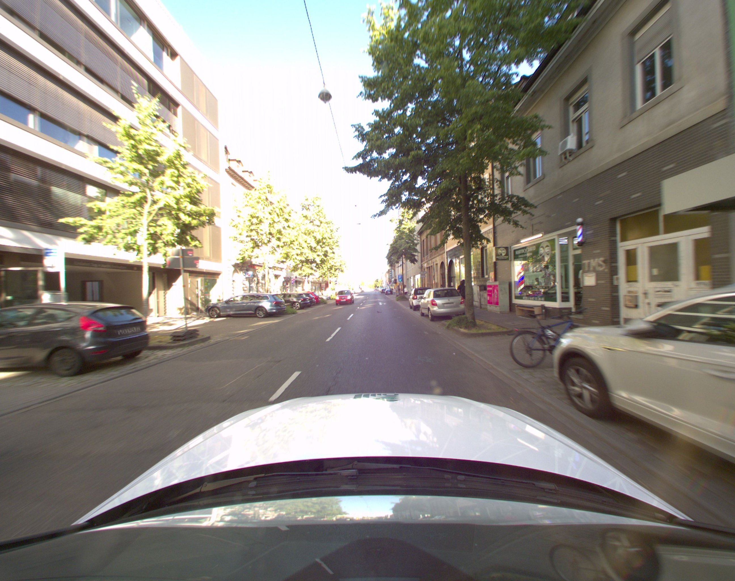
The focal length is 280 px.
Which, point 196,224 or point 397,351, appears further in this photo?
point 196,224

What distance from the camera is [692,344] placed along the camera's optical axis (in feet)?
6.96

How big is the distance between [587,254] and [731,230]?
3.42 meters

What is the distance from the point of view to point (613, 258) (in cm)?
774

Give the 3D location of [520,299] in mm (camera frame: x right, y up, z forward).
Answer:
(6729, -474, 12554)

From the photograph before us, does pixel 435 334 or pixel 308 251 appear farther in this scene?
pixel 308 251

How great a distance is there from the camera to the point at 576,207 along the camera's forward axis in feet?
29.3

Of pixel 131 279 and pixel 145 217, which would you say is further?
pixel 131 279

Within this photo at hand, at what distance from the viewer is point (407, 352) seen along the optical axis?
21.8ft

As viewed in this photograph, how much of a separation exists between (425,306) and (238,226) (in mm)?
12818

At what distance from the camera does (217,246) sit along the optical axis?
866 inches

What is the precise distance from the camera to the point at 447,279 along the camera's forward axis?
81.4 ft

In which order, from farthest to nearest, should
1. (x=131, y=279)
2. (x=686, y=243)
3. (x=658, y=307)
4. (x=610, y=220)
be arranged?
(x=131, y=279)
(x=610, y=220)
(x=686, y=243)
(x=658, y=307)

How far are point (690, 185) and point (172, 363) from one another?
10516mm

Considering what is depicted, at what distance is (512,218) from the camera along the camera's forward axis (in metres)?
13.1

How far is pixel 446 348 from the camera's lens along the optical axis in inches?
275

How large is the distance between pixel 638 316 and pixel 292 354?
6.11 meters

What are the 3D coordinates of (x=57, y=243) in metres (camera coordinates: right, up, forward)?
(-12.34, 1.74, 10.78)

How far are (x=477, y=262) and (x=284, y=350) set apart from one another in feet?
47.1

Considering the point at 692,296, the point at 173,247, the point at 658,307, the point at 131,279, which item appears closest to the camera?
the point at 692,296

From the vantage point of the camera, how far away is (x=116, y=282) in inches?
710

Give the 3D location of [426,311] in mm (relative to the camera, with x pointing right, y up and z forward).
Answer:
(2681, -1122, 13654)

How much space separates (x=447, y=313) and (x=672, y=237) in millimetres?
7366
